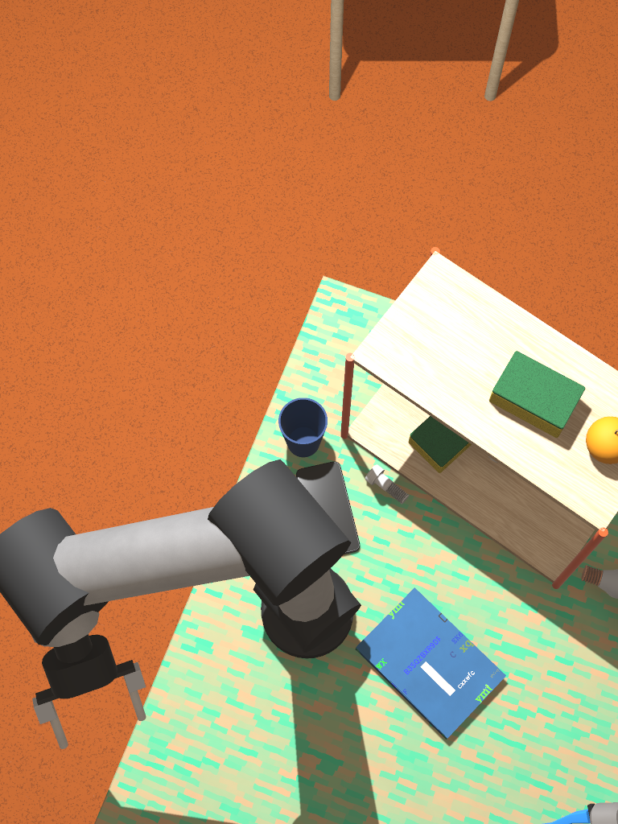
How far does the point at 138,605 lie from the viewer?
260.2cm

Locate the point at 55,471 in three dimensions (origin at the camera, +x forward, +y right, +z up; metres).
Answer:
(2.702, -0.553, -0.131)

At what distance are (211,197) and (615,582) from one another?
1494 mm

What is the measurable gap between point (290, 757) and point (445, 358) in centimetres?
62.9

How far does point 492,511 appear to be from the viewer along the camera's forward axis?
1916 mm

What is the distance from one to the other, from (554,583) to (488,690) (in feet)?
0.631

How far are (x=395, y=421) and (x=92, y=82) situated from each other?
1511 mm

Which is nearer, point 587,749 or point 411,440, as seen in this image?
point 587,749

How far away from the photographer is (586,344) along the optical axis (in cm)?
280.0

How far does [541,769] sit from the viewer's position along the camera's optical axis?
1796 millimetres

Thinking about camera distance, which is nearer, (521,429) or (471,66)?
(521,429)

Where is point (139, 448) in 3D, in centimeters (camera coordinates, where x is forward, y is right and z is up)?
(271.9, -37.2, -8.0)

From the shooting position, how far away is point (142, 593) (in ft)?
4.457

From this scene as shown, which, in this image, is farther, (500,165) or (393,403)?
(500,165)

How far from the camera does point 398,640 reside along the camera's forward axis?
6.041 ft

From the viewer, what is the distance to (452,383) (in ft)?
5.415

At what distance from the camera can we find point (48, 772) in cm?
248.8
